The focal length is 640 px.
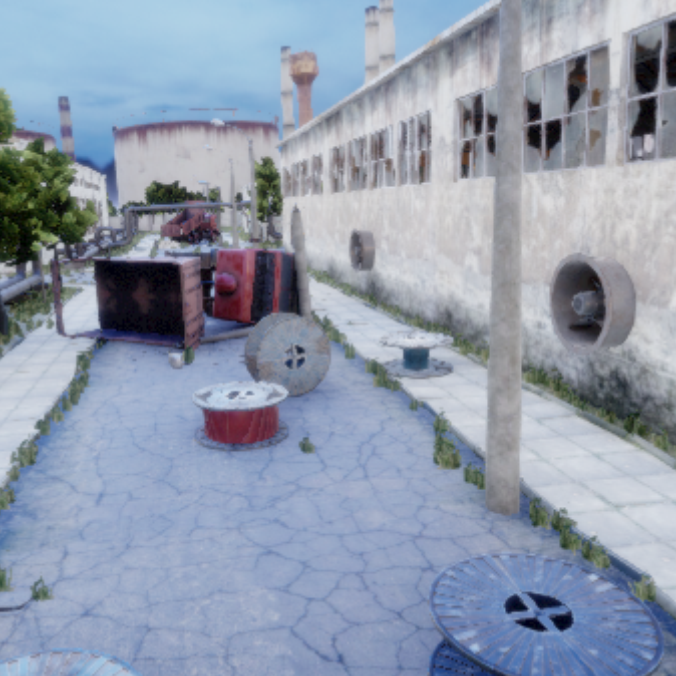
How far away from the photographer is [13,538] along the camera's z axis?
9529 millimetres

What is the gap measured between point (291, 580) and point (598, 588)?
12.1 ft

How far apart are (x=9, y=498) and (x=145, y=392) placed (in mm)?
6882

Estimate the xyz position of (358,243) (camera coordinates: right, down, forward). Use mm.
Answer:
(813, -4839, 32740)

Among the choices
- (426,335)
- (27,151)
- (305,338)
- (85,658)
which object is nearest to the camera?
(85,658)

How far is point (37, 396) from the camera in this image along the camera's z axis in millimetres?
16870

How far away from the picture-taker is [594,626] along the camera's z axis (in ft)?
21.3

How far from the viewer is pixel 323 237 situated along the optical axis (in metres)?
41.6

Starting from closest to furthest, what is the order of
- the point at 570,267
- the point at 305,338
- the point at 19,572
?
the point at 19,572
the point at 570,267
the point at 305,338

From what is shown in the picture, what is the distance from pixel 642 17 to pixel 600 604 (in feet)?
37.1

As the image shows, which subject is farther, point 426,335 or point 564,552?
point 426,335

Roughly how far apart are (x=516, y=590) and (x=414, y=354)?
470 inches

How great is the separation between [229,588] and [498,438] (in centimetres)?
462

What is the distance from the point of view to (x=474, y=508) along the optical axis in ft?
35.1

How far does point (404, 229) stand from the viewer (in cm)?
2692

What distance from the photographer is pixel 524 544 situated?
379 inches

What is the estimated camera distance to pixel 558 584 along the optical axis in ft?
23.4

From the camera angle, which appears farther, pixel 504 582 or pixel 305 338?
pixel 305 338

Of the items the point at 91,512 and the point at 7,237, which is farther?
the point at 7,237

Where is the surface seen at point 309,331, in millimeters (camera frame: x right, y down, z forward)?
(-819, -181, 16468)

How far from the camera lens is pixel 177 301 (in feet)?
77.5

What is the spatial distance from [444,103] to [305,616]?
733 inches

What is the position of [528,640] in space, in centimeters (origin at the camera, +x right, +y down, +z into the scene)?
(169, 276, 625)
